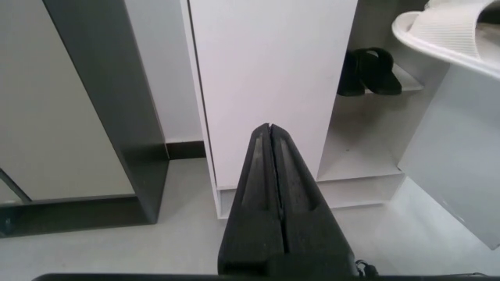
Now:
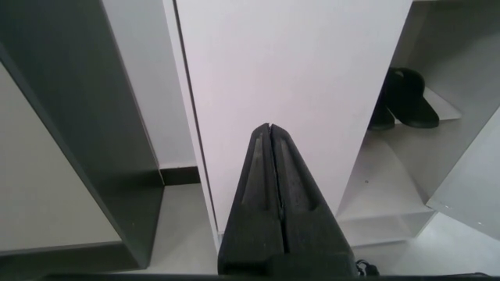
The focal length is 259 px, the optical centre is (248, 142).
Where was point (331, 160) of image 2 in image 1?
[310, 118]
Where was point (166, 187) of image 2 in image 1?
[170, 161]
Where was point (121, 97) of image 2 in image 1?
[135, 72]
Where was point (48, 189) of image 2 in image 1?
[80, 140]
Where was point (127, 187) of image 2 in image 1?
[140, 149]
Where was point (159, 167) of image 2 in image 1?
[165, 141]
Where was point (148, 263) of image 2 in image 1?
[156, 220]
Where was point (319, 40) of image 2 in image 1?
[294, 14]
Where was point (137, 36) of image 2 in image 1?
[150, 20]
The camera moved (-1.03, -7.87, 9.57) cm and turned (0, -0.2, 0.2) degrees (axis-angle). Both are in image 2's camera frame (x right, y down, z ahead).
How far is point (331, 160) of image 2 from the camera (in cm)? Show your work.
Same point in image 1: (310, 118)
Lens distortion: small
Without the rotation = (310, 118) rotated by (0, 0.2, -0.2) degrees = (311, 118)
Parallax in y = 118 - 160 = -42 px
Pixels from centre = 118 - 142 = -24 px
Depth = (focal length * move down - pixels from centre * move ahead) / parallax = (259 * (-7.87) - (-24) * 9.57) / (-42) = (-2038.33 - (-229.68)) / (-42) = -1808.65 / (-42) = 43.1 cm
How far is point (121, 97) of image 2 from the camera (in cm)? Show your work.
Same point in image 1: (135, 72)
Lens distortion: small
Without the rotation = (135, 72) rotated by (0, 0.2, -0.2) degrees = (136, 72)
Parallax in y = 72 - 97 = -25 px
Pixels from centre = 72 - 142 = -70 px
Depth = (focal length * move down - pixels from centre * move ahead) / parallax = (259 * (-7.87) - (-70) * 9.57) / (-25) = (-2038.33 - (-669.9)) / (-25) = -1368.43 / (-25) = 54.7 cm
